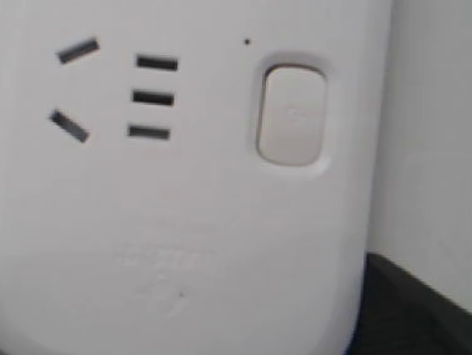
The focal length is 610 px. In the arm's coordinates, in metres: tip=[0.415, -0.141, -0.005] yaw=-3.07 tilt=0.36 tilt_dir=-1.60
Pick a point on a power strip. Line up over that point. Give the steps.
Power strip: at (179, 160)
Spot straight below the gripper: (167, 324)
Offset right in the image ≈ 0.001 m
Offset up in the image ≈ 0.032 m
Image right, in the arm's axes = (cos(yaw), sin(yaw)) = (cos(-3.07), sin(-3.07)) = (-0.997, -0.072)
Image up, in the arm's axes = (-sin(yaw), cos(yaw)) = (0.072, -0.997)
Move = offset right * image right + offset up * image up = 0.001 * (-0.997, -0.072) + 0.032 * (0.072, -0.997) = (0.001, -0.032) m
Target = tip + move = (0.415, -0.141) + (0.001, -0.032) = (0.416, -0.173) m
Distance to move = sqrt(0.001^2 + (-0.032)^2) = 0.032 m
Lined up before the move (within 0.02 m)? 0.032 >= 0.02, so no
